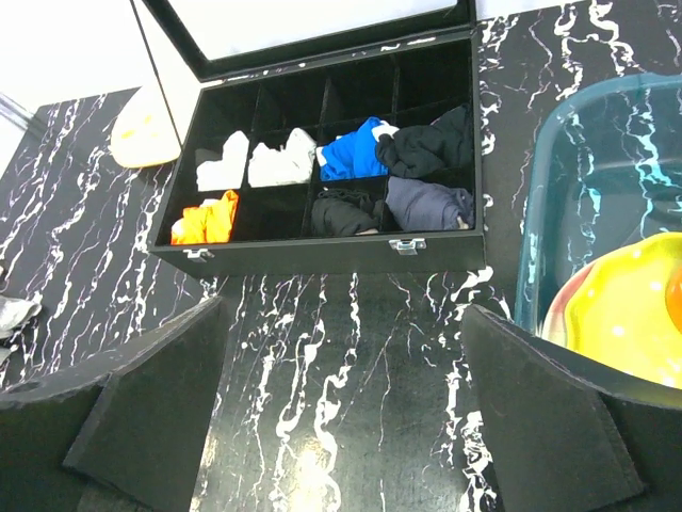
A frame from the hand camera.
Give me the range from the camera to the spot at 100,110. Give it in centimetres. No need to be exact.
approximately 75 cm
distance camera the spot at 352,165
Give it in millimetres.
approximately 456 mm
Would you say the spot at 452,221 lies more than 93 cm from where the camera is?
no
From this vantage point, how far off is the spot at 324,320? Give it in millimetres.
approximately 440 mm
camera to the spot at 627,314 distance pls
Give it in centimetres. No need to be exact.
approximately 33 cm
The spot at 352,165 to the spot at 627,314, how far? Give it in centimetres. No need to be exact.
approximately 29 cm
